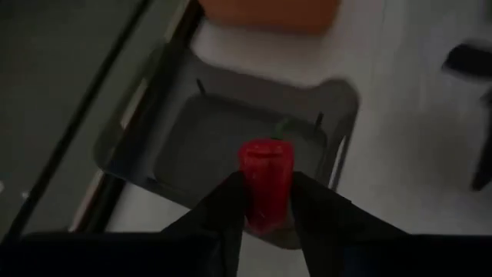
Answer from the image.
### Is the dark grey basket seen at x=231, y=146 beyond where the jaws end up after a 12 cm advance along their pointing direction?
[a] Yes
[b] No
[a]

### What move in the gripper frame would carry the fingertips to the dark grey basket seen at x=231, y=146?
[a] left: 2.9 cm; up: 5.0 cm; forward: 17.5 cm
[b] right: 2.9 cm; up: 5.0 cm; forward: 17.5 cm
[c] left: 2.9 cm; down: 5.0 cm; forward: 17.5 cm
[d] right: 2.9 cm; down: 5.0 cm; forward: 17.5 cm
[c]

